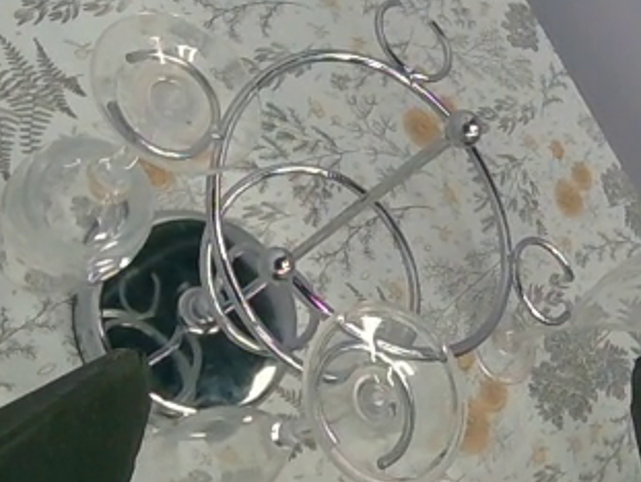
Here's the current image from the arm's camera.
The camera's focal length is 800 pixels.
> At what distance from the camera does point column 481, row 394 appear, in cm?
That's 64.7 centimeters.
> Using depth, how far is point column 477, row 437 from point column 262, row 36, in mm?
The distance is about 367 millimeters.
